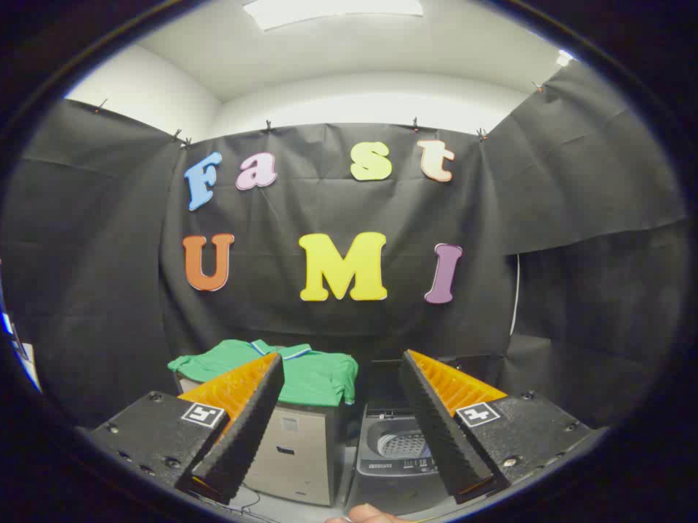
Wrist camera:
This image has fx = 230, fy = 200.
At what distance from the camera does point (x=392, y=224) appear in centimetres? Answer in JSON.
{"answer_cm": 96.0}
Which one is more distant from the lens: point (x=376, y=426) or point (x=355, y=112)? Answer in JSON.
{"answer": "point (x=355, y=112)"}
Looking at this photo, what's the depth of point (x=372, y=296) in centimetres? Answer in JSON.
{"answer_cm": 95.9}
